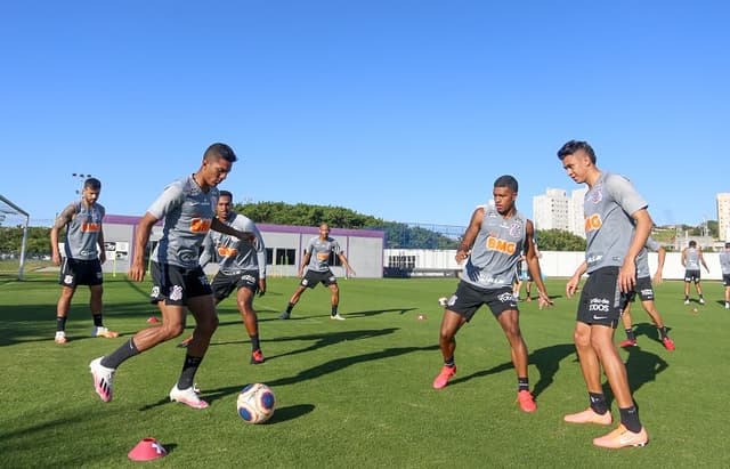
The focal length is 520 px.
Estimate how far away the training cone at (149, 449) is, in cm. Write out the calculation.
Endpoints: (127, 457), (165, 449)
Actual size ~ 25.5 cm
Apparent size = sqrt((165 - 127)**2 + (457 - 449)**2) = 39 px
Depth = focal length * actual size / apparent size = 520 * 25.5 / 39 = 340.0 cm
